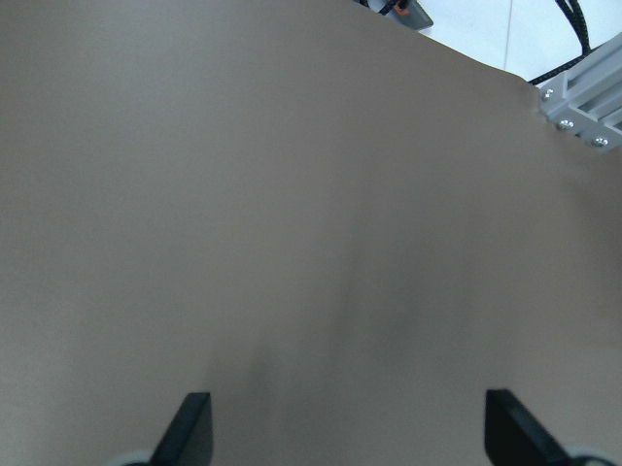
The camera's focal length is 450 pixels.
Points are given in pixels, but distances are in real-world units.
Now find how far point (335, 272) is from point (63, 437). Approximately 14.1 centimetres.
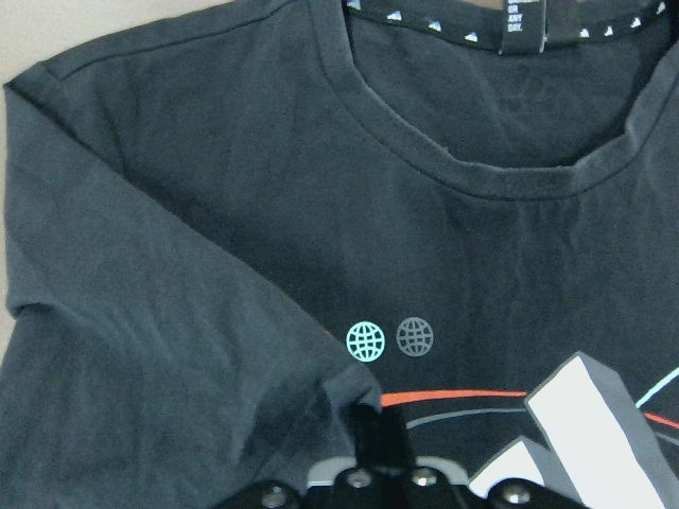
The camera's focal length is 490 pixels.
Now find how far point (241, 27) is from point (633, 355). Approximately 25.0 centimetres.
